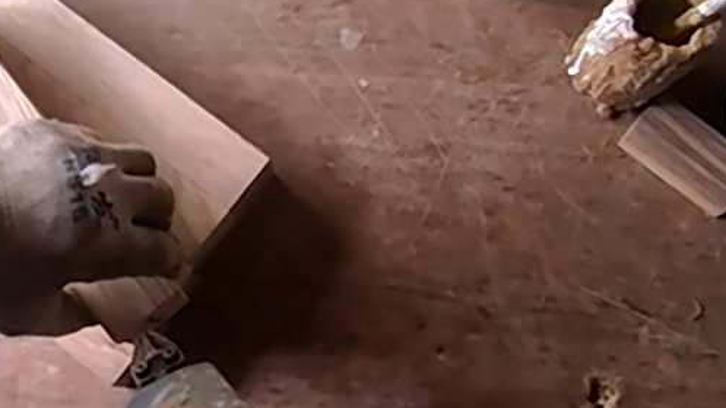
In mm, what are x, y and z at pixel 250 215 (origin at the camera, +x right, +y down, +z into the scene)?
(-77, 8, 562)

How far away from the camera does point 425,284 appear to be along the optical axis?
55.7 cm

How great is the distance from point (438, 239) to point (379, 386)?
0.11 m

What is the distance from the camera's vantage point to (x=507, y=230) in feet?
1.84

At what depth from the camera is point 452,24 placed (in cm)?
59.2

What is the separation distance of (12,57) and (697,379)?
494 mm

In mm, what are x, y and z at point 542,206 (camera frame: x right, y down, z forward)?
(122, 2, 570)

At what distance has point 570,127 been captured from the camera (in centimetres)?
58.3

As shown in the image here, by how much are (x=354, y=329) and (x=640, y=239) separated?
0.667 ft

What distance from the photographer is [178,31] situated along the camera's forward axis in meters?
0.58

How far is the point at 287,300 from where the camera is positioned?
21.61 inches

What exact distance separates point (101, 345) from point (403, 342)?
19.3 cm

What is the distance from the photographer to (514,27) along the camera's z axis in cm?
59.5

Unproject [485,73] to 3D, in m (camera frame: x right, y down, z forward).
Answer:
(0.086, -0.091, 0.587)

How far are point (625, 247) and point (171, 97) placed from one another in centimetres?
32.0

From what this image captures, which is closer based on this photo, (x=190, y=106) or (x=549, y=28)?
(x=190, y=106)

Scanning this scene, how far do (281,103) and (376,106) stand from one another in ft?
0.22

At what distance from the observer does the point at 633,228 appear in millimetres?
569

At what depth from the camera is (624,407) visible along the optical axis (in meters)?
0.54
